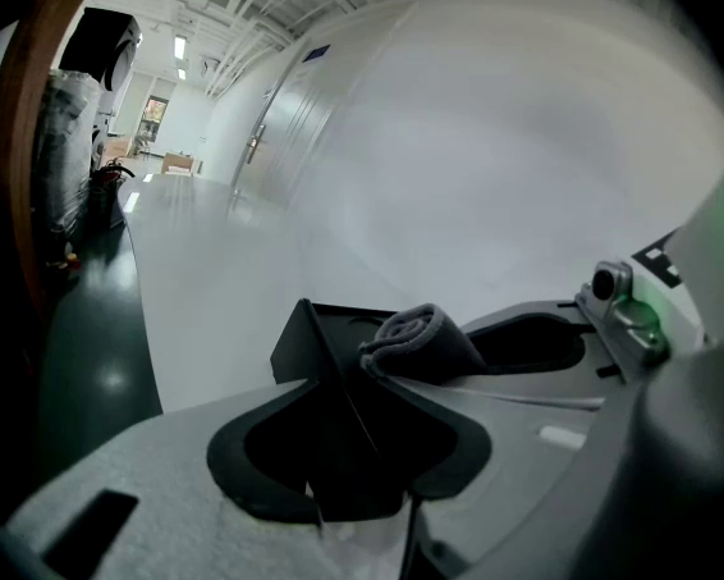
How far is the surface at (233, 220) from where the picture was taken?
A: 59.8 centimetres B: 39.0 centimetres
B

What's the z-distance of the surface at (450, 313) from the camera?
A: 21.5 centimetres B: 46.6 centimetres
B

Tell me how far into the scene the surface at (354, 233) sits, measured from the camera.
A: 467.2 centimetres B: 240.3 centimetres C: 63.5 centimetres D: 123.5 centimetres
C

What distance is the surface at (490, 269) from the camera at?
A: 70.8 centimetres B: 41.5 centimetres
B

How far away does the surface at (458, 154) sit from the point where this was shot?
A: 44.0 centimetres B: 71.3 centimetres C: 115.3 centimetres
A

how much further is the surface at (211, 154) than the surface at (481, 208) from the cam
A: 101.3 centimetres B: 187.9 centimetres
B

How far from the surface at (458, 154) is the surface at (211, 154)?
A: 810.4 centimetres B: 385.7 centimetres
B

